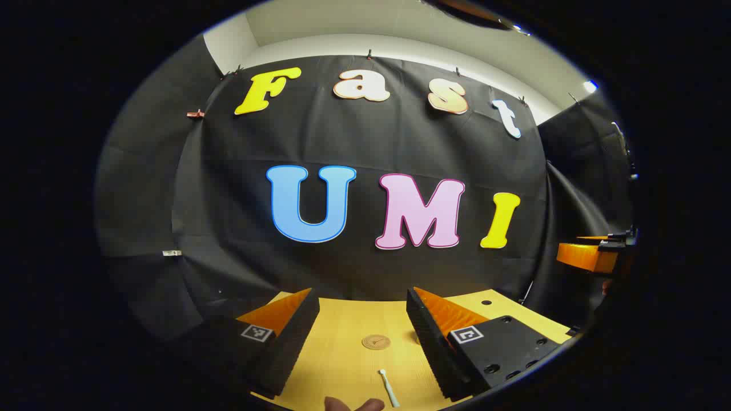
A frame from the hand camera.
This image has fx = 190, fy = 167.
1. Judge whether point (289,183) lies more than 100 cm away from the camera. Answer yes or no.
No
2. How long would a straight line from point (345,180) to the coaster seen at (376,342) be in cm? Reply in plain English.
The distance is about 65.8 cm.
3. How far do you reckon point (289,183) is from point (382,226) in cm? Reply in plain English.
About 39.1 cm.
